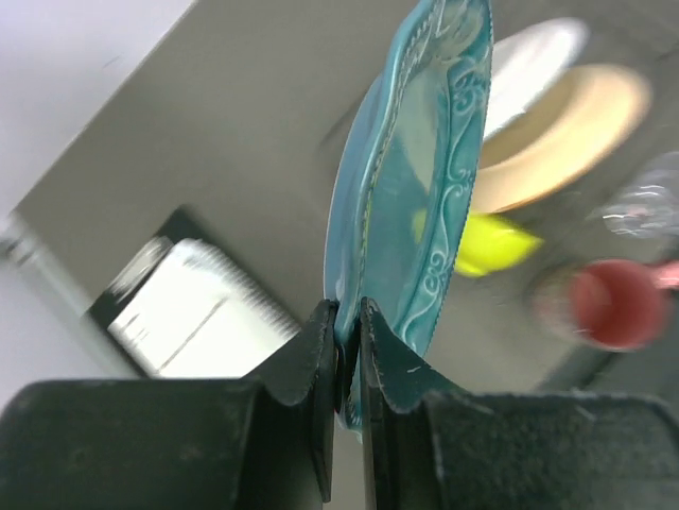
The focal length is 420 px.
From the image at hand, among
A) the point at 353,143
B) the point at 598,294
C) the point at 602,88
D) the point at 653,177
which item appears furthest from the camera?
the point at 653,177

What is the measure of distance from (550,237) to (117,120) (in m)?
0.628

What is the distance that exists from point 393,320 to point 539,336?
35.2 centimetres

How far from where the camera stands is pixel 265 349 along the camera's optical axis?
0.528 m

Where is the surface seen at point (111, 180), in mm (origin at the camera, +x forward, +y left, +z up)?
(607, 344, 111)

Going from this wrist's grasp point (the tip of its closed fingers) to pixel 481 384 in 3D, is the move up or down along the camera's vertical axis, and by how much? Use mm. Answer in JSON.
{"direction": "down", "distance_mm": 134}

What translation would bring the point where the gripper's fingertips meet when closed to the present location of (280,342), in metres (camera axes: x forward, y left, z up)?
(0.375, 0.082, -0.091)

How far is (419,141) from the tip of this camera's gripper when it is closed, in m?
0.076

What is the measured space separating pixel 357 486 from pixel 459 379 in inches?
7.18

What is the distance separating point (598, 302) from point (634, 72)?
0.297 metres

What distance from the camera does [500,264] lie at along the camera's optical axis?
407 mm

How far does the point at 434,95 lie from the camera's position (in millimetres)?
163

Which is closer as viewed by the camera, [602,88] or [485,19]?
[485,19]

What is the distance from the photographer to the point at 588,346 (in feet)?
1.583

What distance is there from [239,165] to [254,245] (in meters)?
0.116

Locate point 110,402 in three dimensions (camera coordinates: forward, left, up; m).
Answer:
(0.034, 0.019, -0.012)

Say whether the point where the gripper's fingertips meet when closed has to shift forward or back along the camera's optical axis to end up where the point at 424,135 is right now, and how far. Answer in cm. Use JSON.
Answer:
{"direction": "forward", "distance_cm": 2.3}

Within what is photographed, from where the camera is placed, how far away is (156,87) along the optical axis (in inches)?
24.06

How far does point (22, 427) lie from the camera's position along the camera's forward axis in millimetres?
33

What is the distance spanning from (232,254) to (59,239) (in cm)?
27.7

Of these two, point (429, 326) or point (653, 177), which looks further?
point (653, 177)

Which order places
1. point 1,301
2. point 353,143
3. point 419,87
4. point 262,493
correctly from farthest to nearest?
point 1,301
point 419,87
point 353,143
point 262,493

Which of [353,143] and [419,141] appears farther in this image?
[419,141]

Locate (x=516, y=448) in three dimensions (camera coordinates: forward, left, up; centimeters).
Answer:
(3.1, -1.3, -1.4)

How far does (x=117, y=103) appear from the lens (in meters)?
0.619

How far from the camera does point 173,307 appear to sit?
21.95 inches

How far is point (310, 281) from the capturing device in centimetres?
54.1
